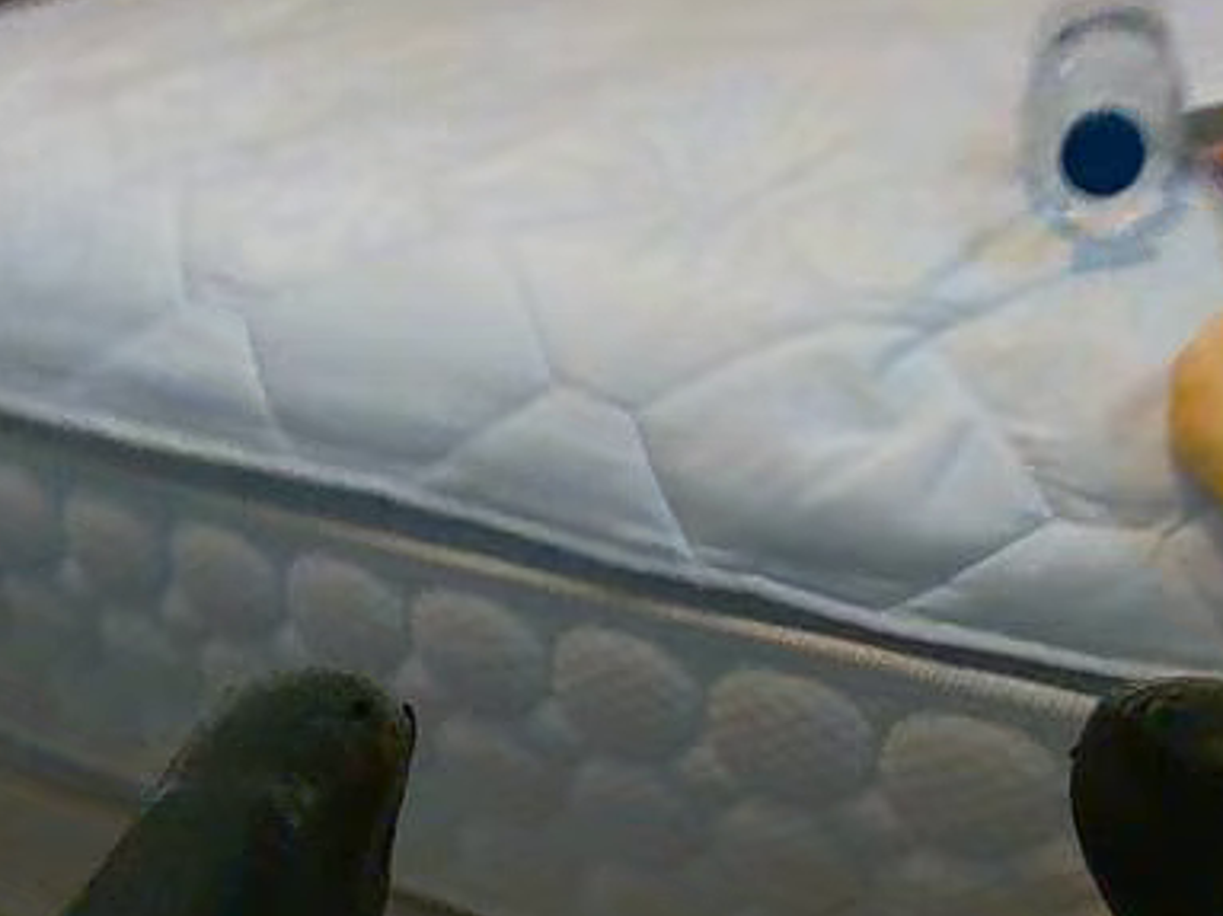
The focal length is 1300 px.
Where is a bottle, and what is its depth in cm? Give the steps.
Location: (1103, 116)
Edges: (1023, 118), (1183, 118)
Size in the image = 1183 - 1023 = 160 px
Physical size ≈ 5.2 cm
Distance = focal length · physical size / size in the image = 1300 · 5.2 / 160 = 42.2 cm
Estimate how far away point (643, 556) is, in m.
0.444
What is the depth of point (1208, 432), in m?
0.340
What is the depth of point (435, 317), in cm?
47.2
